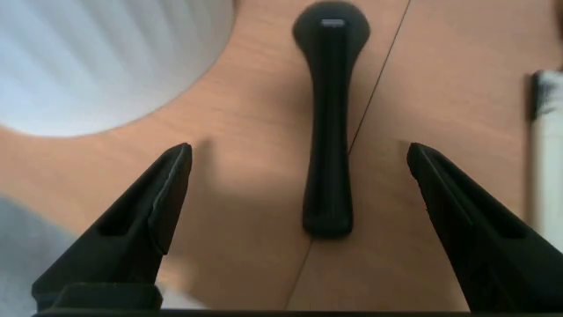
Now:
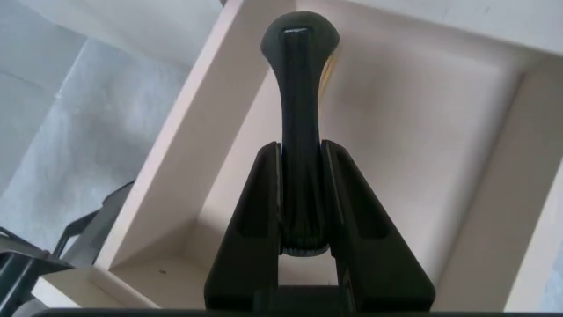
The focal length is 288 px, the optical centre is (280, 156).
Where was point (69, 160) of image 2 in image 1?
out of view
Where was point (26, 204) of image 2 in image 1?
out of view
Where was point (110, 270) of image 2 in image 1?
out of view
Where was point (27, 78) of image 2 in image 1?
out of view
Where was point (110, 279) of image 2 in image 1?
out of view
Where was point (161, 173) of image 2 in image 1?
out of view
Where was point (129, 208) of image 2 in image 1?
out of view
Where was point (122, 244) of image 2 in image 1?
out of view
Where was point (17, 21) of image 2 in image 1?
out of view
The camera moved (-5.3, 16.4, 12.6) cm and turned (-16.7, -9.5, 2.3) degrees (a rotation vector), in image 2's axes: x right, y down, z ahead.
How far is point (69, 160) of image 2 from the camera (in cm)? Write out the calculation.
Match in image 1: out of view, so can't triangulate
Depth ≈ 94.7 cm
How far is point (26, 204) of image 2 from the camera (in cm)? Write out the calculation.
Match in image 1: out of view, so can't triangulate
Depth ≈ 97.6 cm
